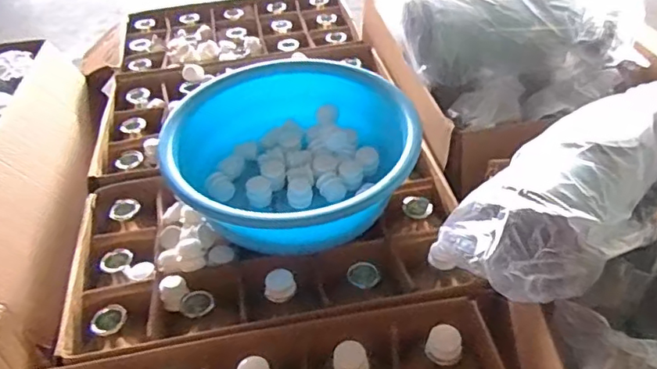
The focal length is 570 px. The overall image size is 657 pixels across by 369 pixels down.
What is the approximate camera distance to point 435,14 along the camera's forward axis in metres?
0.971

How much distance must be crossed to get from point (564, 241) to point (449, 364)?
216mm

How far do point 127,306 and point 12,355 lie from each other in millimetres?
166

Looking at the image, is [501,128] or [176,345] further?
[501,128]

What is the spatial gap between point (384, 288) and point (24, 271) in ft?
1.873

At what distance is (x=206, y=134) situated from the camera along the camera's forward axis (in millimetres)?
945

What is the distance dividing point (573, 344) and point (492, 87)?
1.829ft

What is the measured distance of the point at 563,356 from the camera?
0.624m

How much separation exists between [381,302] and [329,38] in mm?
791

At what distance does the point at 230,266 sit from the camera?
84.0 centimetres

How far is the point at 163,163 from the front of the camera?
2.682ft

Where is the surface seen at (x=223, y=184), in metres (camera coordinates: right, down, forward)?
(-0.172, -0.001, 0.929)

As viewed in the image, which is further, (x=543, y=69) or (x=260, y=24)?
(x=260, y=24)

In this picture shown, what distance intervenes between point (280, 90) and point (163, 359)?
49.4cm

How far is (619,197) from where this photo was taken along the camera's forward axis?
646 mm

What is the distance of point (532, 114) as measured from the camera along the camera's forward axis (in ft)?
3.223

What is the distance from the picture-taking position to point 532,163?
26.65 inches

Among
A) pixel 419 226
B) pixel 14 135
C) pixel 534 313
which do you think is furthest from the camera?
pixel 14 135

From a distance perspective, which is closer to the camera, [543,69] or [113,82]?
[543,69]

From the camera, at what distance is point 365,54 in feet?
4.288

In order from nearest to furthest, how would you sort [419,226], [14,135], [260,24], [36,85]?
[419,226]
[14,135]
[36,85]
[260,24]

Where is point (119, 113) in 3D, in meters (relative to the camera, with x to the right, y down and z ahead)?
(-0.436, -0.148, 1.187)

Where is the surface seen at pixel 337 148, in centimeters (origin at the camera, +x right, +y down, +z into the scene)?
(1.5, -6.0, 95.6)
